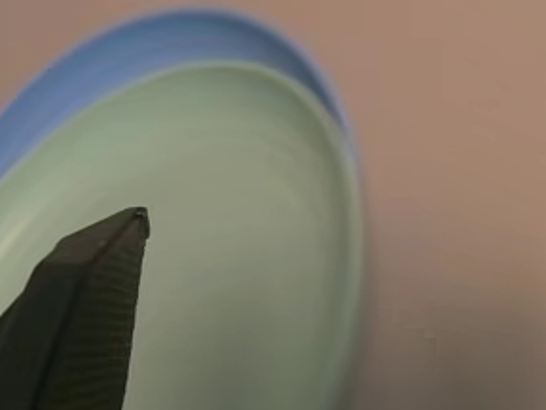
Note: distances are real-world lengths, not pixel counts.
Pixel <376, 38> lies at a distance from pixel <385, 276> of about 90 millimetres.
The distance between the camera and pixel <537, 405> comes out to 201 millimetres.
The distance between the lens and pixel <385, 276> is 239 millimetres.
